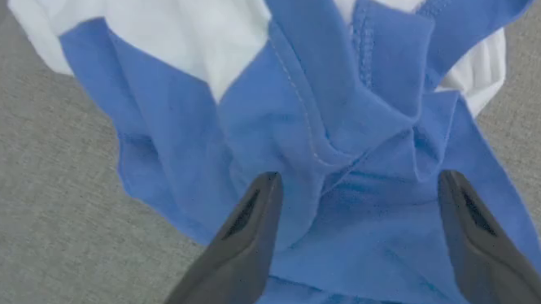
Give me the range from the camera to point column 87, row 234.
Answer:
Roughly 18.9 cm from the viewpoint.
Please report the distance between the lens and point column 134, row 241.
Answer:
Its depth is about 18.4 cm.
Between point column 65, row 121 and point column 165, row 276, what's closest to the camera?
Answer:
Point column 165, row 276 is closest.
